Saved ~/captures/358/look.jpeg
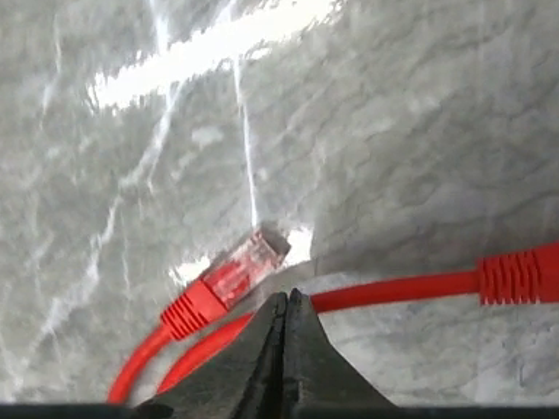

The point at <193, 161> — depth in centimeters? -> That's 16.3cm.
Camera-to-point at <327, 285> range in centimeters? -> I'd say 16.4cm.
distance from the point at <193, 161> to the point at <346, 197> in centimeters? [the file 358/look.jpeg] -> My estimate is 4.5cm.
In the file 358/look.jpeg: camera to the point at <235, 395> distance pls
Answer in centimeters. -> About 8.2cm.
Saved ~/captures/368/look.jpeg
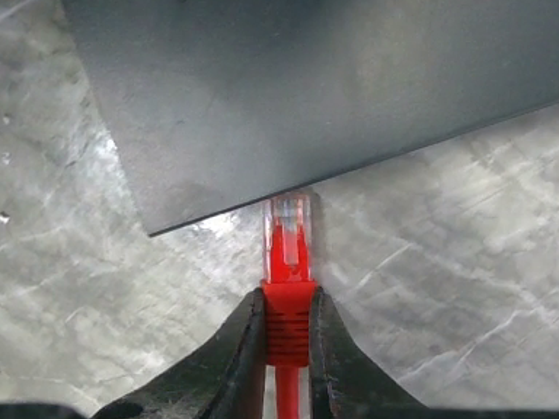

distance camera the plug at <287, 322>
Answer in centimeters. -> Somewhere near 14.2cm.
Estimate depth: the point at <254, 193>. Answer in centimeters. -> 12.6cm or so.
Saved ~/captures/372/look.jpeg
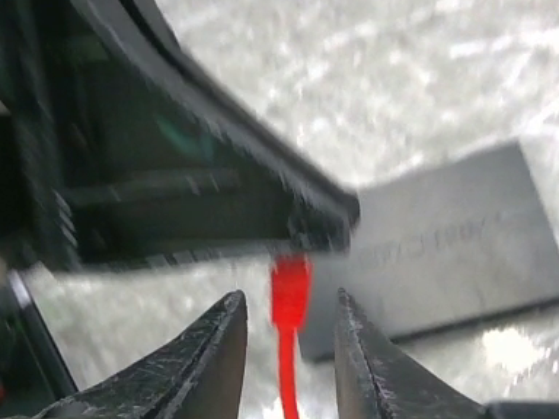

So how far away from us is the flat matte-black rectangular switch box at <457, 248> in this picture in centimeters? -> It's about 33.1cm away.
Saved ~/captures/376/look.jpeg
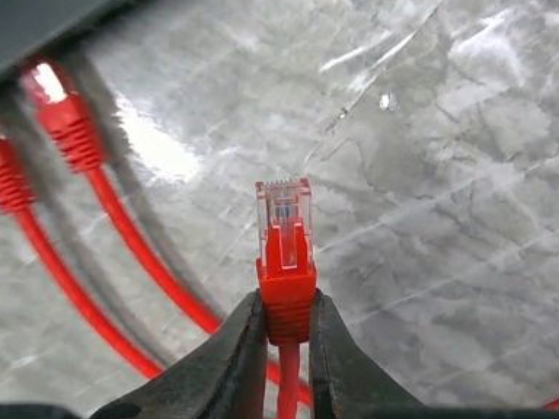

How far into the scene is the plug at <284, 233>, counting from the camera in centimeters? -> It's roughly 13.2cm from the lens.
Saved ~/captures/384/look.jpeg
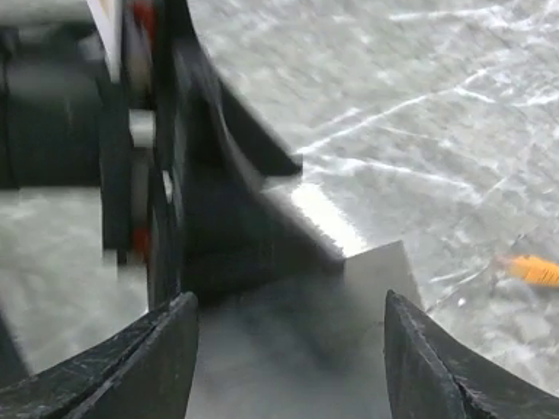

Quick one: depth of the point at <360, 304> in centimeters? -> About 33.3cm from the camera.
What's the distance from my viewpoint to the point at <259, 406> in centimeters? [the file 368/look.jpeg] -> Around 11.8cm.
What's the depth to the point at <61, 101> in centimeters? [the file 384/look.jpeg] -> I'd say 20.5cm.
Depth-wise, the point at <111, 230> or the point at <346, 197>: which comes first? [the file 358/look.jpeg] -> The point at <346, 197> is the nearer one.
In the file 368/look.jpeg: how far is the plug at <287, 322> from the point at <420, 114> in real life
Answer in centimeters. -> 5.9cm or so.
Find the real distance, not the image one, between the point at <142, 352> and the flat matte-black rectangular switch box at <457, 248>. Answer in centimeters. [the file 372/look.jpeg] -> It's about 23.0cm.
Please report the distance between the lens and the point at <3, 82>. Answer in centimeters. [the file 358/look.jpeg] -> It's roughly 17.3cm from the lens.
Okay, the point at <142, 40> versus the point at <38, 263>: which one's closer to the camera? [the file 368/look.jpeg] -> Looks like the point at <142, 40>.
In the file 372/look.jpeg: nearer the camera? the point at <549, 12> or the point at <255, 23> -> That would be the point at <549, 12>.
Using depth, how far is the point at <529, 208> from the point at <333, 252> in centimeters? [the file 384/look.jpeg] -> Just about 17.9cm.
